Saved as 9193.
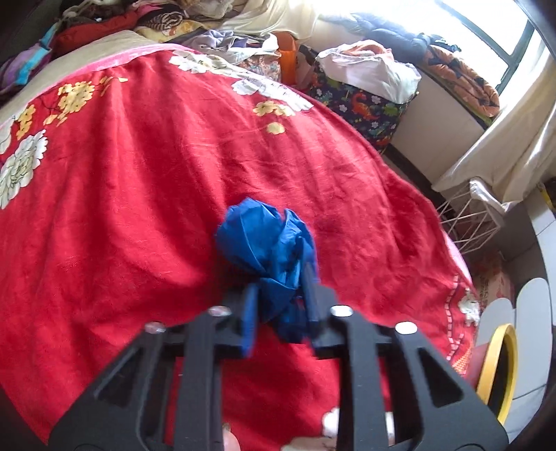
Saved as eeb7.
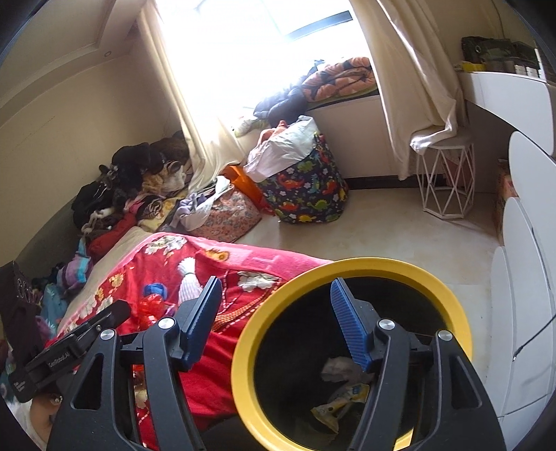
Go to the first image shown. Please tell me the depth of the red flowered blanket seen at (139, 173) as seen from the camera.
Its depth is about 13.4cm.

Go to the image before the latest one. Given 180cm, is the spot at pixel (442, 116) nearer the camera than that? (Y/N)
Y.

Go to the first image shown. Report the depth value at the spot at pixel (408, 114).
Its depth is about 99.3cm.

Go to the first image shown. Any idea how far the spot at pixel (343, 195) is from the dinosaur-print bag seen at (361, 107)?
That's roughly 85.4cm.

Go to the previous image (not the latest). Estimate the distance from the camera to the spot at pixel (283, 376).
It's 9.0cm away.

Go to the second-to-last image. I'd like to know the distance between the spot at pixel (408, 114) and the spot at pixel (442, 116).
Looks like 22.8cm.

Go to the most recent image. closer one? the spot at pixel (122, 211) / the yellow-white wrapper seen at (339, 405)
The yellow-white wrapper seen at (339, 405), I think.

